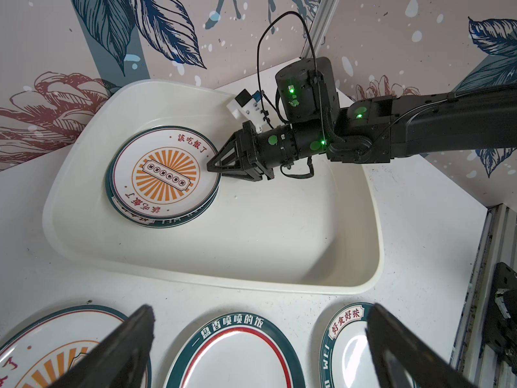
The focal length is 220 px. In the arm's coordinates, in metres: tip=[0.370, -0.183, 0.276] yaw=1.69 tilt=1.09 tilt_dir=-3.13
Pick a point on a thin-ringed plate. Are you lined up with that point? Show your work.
Thin-ringed plate: pixel (238, 353)
Spot straight below the gripper: (219, 341)
Error right in the image ≈ 0.027 m
Error up in the image ≈ -0.012 m
Image right, in the arm's axes = (cos(yaw), sin(yaw)) = (cos(1.69), sin(1.69)) = (-0.119, 0.993)
Image up, in the arm's axes = (-sin(yaw), cos(yaw)) = (-0.993, -0.119)
Move = error right × image right + error up × image up = 0.027 × (-0.119, 0.993) + (-0.012) × (-0.993, -0.119) = (0.009, 0.028) m
New position = tip + move = (0.370, -0.183) + (0.009, 0.028) = (0.379, -0.155) m
Length of the move = √(0.009² + 0.028²) = 0.029 m
Lined up (within 0.02 m)? 0.029 ≥ 0.02, so no
